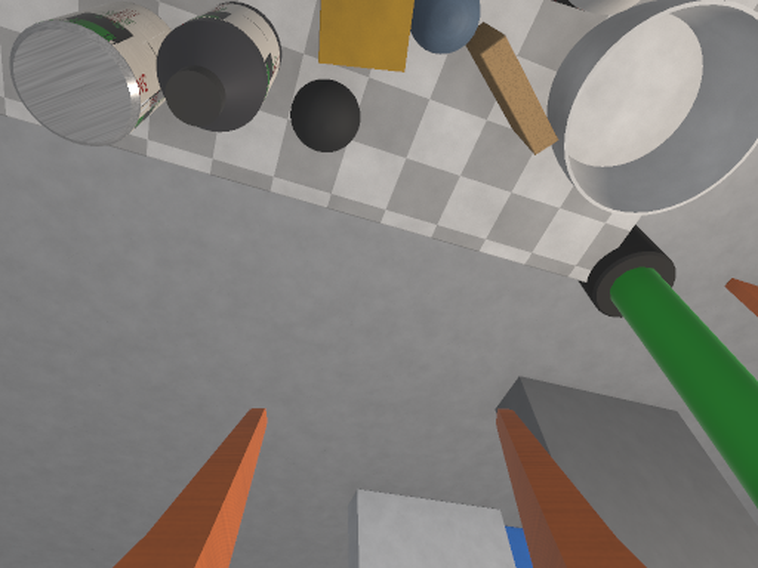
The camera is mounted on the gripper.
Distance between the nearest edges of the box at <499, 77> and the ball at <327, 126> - 9.5 cm
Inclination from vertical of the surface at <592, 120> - 90 degrees
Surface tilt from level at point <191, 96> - 0 degrees
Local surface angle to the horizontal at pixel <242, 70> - 56 degrees
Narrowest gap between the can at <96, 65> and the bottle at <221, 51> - 1.2 cm
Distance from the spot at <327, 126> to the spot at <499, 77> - 13.1 cm
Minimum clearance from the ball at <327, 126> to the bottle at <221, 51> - 1.9 cm
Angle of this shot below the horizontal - 54 degrees
